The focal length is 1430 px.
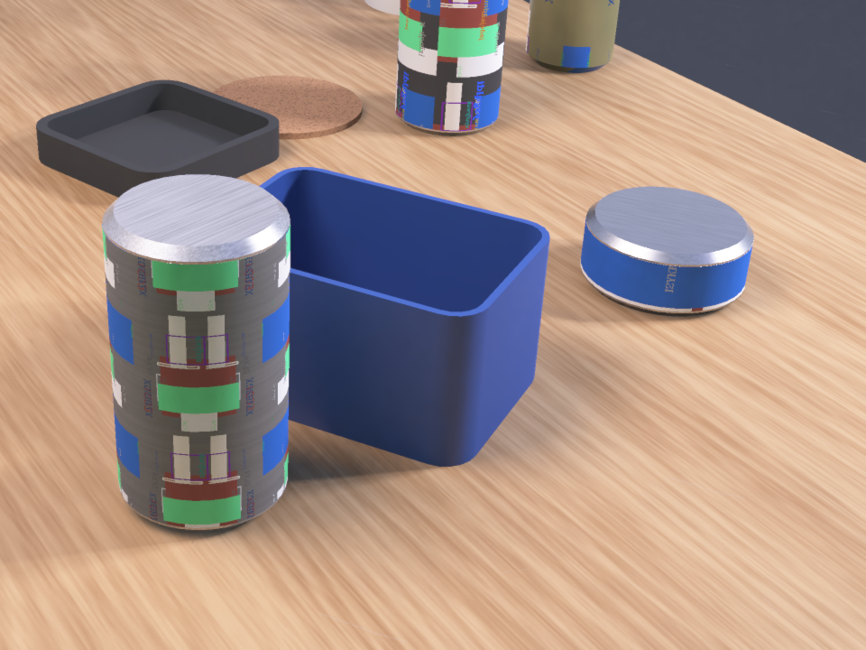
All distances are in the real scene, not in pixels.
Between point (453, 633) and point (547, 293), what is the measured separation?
10.11 inches

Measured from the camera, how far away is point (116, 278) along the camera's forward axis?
19.63 inches

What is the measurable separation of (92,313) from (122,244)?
0.657 ft

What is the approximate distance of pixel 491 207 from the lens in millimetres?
808

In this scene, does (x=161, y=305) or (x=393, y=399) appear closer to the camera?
(x=161, y=305)

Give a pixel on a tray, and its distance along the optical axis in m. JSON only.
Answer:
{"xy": [156, 136], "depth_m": 0.858}

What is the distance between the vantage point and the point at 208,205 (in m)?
0.512

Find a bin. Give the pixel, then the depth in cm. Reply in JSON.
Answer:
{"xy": [398, 346], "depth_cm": 57.1}

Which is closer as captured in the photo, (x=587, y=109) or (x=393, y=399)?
(x=393, y=399)

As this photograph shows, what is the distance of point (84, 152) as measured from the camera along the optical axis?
0.794m

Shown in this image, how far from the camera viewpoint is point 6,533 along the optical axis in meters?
0.538

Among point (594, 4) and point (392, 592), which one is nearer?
point (392, 592)

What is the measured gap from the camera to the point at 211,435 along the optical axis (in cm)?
51.9

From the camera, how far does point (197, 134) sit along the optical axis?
86.4cm

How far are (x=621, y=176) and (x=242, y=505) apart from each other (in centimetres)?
39.7

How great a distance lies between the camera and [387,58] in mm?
1008

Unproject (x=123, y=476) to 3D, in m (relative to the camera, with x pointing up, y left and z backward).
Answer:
(-0.058, 0.118, -0.546)

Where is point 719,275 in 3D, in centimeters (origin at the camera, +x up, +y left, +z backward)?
(2.4, -14.0, -70.1)

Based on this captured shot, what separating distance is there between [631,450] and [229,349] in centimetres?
19.3
